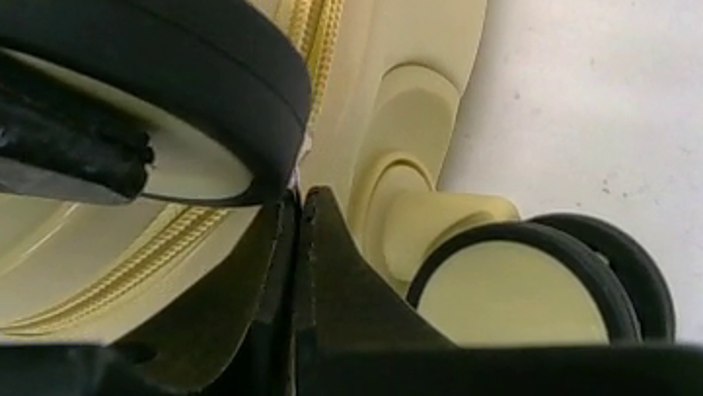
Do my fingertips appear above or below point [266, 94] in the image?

Below

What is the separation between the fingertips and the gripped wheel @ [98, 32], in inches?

Roughly 3.6 inches

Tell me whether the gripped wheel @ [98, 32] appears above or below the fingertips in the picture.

Above

